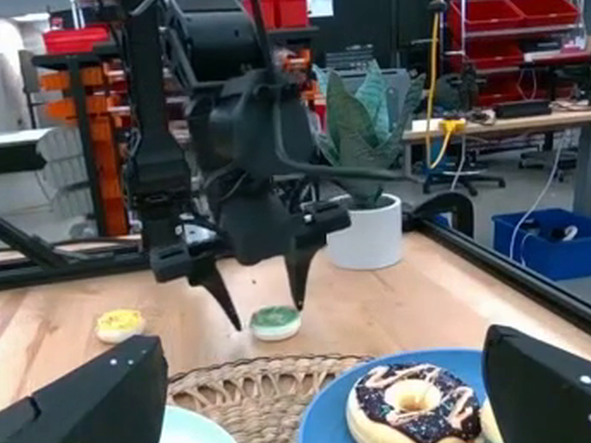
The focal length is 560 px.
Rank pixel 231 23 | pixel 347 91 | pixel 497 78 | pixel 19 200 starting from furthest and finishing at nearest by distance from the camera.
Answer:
pixel 497 78 → pixel 19 200 → pixel 347 91 → pixel 231 23

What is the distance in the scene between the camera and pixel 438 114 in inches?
100.59

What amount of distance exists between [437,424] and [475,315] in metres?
0.233

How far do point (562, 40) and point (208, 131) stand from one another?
12.836 feet

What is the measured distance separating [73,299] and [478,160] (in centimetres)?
350.0

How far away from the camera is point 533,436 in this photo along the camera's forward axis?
0.291ft

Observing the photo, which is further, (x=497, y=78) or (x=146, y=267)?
(x=497, y=78)

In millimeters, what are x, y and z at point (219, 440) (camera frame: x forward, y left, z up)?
(330, 47, -134)

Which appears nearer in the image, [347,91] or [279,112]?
[279,112]

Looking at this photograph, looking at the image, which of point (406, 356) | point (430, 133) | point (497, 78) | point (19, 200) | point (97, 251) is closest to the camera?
point (406, 356)

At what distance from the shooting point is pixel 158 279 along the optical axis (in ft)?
1.525

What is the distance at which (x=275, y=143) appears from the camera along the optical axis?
1.308 ft

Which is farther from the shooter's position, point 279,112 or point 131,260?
point 131,260

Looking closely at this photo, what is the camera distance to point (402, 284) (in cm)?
61.5

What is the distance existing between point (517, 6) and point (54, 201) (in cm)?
301.9

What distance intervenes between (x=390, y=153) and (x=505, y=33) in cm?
334.6

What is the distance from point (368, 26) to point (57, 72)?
2.407 metres

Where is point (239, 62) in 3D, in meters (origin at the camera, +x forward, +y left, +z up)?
(0.449, 0.045, 0.126)

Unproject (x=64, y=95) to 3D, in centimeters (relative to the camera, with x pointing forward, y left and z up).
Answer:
(257.9, 107.7, 58.6)

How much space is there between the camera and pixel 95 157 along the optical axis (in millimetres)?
2496

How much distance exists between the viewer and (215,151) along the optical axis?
0.426 m

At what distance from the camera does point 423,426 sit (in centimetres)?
31.5

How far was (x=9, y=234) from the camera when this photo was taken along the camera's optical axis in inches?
26.92
